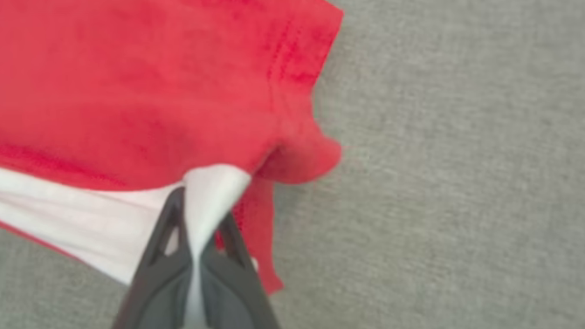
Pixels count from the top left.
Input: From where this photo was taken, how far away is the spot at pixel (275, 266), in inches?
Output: 6.3in
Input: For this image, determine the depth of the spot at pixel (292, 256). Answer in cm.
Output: 16.2cm
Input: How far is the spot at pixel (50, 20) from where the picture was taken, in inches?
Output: 7.1in
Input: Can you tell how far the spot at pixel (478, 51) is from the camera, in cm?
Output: 18.9cm
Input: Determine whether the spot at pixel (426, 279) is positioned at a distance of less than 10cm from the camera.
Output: nope
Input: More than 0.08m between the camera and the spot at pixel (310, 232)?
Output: yep
